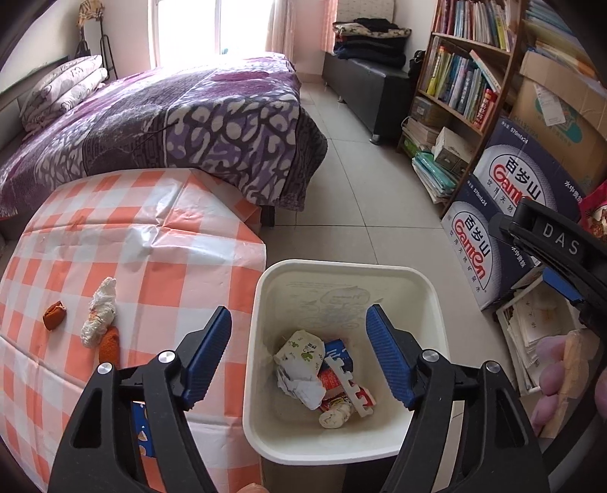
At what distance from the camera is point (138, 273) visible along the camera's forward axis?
24.1cm

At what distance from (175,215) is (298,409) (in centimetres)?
40.2

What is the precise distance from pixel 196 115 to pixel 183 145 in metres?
0.068

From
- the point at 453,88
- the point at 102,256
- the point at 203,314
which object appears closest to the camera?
the point at 203,314

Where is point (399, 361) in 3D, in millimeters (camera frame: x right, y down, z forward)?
(36, 40, 72)

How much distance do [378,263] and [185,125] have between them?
581mm

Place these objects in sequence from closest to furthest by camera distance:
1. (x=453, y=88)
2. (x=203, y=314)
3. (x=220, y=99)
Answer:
(x=203, y=314), (x=220, y=99), (x=453, y=88)

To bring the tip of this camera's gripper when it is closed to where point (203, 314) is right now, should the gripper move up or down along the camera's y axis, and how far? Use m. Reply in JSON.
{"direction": "down", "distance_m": 0.032}

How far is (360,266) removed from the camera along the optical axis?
0.276m

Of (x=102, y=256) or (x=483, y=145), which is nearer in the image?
(x=102, y=256)

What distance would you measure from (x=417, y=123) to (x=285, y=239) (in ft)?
2.579

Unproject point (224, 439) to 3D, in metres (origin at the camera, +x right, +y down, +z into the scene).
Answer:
(-0.068, 0.170, 0.152)

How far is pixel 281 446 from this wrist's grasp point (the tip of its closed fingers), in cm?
15.9

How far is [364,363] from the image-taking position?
1.415ft

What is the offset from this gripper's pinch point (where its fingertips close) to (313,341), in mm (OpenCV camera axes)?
(27, 134, 281)

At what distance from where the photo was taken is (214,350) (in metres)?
0.086

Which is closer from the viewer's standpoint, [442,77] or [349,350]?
[349,350]

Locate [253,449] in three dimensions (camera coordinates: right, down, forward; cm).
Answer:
(-4.3, 18.4, 15.6)

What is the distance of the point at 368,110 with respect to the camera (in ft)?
3.249

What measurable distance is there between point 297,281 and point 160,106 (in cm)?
49.7

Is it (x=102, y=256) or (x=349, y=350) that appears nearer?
(x=102, y=256)

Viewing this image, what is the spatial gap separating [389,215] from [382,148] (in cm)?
52.1

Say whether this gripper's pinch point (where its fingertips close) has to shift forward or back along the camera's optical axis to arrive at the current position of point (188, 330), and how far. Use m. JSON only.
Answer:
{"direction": "forward", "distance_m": 0.082}

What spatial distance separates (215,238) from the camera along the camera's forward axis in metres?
0.302

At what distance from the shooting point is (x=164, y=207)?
0.318 m

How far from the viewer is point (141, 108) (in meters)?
0.393

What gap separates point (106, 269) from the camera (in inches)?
9.42
